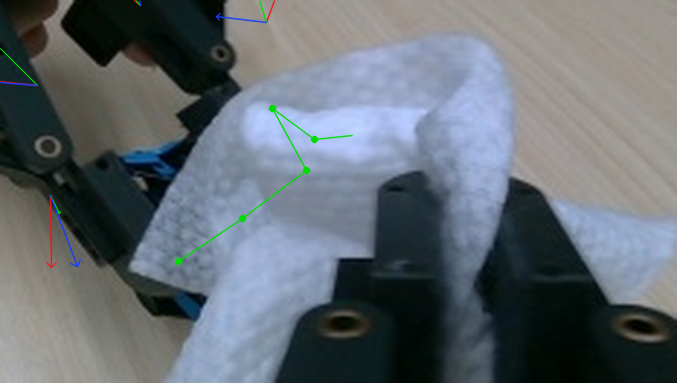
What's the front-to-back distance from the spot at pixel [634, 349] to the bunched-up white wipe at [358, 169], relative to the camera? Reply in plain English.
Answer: Roughly 39 mm farther from the camera.
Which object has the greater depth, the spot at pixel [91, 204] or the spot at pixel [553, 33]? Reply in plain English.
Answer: That would be the spot at pixel [553, 33].
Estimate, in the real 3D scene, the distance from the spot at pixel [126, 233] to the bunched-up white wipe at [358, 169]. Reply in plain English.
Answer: I get 72 mm.
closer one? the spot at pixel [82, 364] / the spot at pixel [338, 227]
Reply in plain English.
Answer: That's the spot at pixel [338, 227].
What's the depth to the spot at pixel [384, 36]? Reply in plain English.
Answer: The camera is 307 mm from the spot at pixel [384, 36].
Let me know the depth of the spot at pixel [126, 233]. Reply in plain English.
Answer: Maybe 148 mm.
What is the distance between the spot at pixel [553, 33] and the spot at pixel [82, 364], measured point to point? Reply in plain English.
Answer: Looks like 267 mm.
